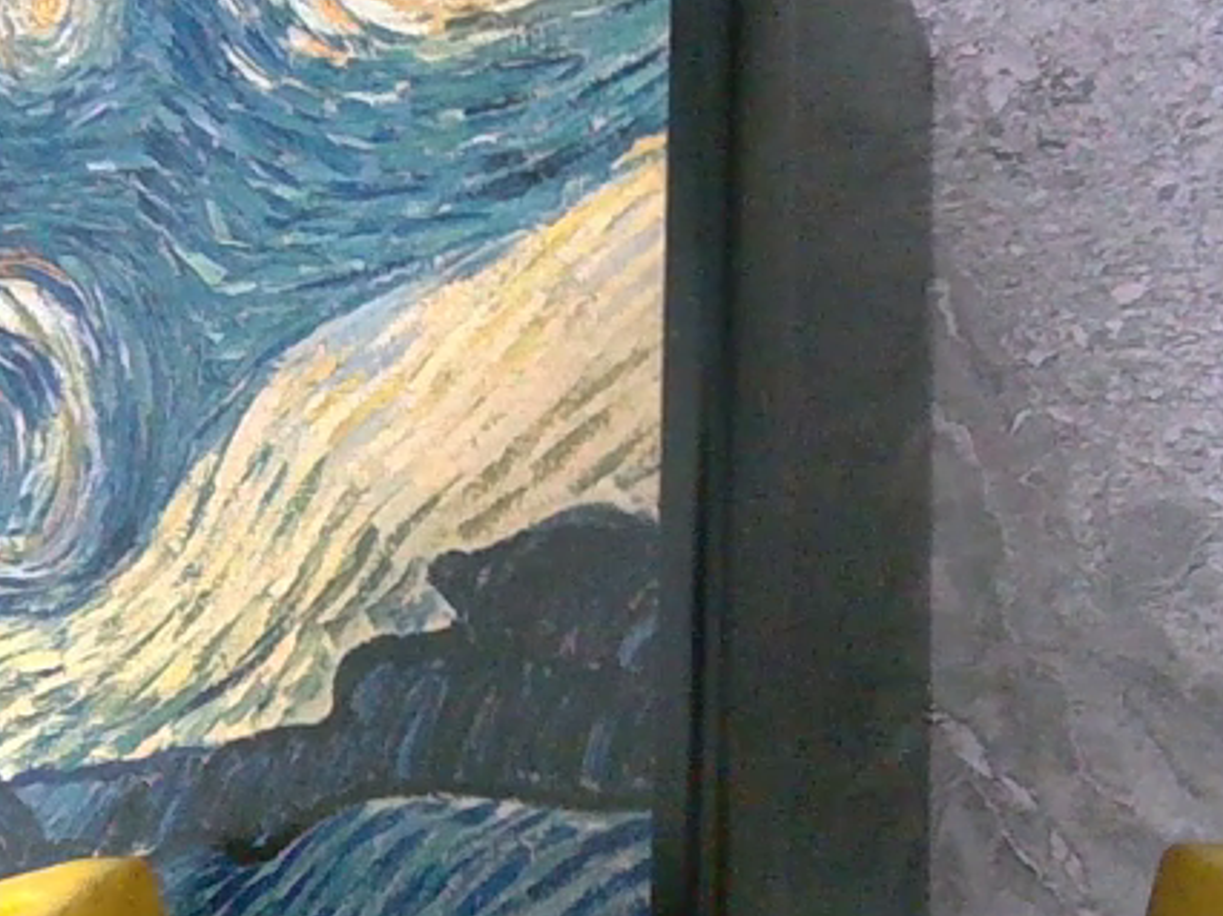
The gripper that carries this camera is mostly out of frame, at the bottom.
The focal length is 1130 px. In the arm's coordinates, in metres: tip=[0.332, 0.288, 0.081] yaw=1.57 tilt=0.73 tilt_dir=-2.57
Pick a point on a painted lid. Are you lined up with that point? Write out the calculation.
Painted lid: pixel (159, 368)
Where the gripper would land if lowered vertically: (662, 908)
Error right in the picture: about -0.042 m
Error up in the picture: about 0.048 m
Picture right, in the arm's axes = (cos(yaw), sin(yaw)) = (cos(1.57), sin(1.57)) = (0.001, 1.000)
Picture up, in the arm's axes = (-sin(yaw), cos(yaw)) = (-1.000, 0.001)
Move = error right * picture right + error up * picture up = -0.042 * (0.001, 1.000) + 0.048 * (-1.000, 0.001) = (-0.048, -0.042) m
Target = tip + move = (0.332, 0.288) + (-0.048, -0.042) = (0.284, 0.246) m
Length of the move = sqrt((-0.048)^2 + (-0.042)^2) = 0.064 m
Lined up (within 0.02 m)? 0.064 >= 0.02, so no
